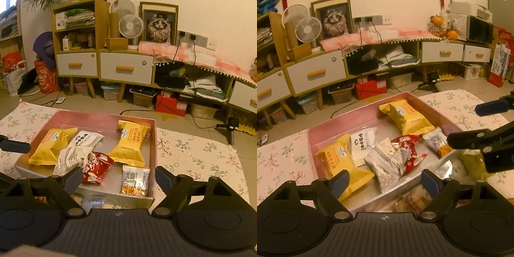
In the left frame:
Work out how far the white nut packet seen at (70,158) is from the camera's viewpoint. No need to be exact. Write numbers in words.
Twenty-three centimetres
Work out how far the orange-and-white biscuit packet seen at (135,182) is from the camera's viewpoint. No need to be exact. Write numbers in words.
Twenty-four centimetres
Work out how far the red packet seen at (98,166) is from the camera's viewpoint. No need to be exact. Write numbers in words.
Twenty-five centimetres
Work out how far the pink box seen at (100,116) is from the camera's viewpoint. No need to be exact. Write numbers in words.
Thirty-six centimetres
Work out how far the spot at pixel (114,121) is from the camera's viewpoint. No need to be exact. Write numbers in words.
Thirty-six centimetres
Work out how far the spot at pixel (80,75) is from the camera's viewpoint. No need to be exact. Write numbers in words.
One hundred seven centimetres
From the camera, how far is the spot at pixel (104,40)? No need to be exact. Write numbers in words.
Ninety-four centimetres
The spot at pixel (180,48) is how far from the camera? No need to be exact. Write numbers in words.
Eighty-five centimetres
